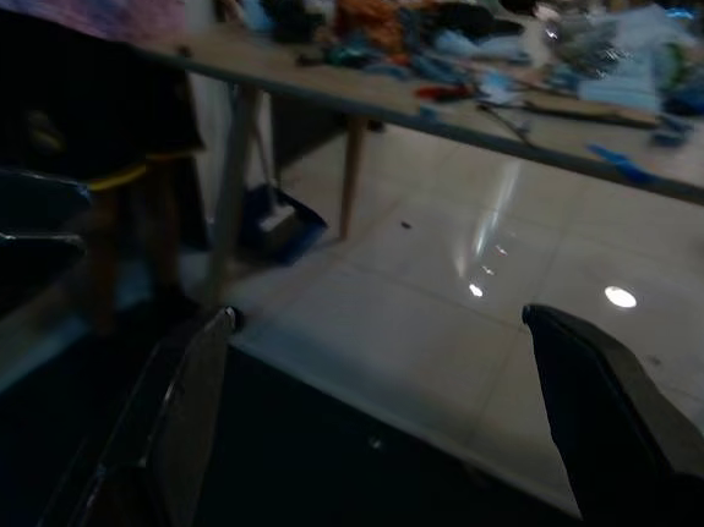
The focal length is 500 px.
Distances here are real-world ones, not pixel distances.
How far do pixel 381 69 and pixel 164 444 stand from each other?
2.216 ft

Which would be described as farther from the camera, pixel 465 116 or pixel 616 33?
pixel 616 33

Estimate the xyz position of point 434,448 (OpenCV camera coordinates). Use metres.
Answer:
(0.158, 0.358, 0.974)

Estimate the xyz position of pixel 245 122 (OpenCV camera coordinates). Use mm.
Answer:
(-178, -235, 825)

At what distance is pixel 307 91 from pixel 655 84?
1.386ft

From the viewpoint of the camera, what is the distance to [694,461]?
2.63 inches

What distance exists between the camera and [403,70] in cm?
66.3

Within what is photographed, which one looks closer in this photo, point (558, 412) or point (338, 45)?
point (558, 412)

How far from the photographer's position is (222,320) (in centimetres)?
10.3

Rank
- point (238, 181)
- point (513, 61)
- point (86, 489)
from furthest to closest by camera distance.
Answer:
1. point (238, 181)
2. point (513, 61)
3. point (86, 489)

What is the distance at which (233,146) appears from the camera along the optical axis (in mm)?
847

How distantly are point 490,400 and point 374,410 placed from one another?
25.0 centimetres

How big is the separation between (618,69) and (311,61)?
1.280 feet

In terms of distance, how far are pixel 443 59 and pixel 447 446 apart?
705 millimetres

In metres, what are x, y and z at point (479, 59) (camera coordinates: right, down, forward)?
(0.182, -0.292, 0.710)

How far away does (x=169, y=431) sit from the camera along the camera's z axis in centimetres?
7.4

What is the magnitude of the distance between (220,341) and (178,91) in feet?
2.978

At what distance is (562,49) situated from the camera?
0.693m

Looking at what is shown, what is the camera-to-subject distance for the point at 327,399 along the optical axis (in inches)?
41.92

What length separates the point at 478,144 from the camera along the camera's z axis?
512mm

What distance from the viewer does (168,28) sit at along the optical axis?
859mm

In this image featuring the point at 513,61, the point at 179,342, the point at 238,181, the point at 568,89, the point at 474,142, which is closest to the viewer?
the point at 179,342

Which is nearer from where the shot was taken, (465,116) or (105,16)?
(465,116)
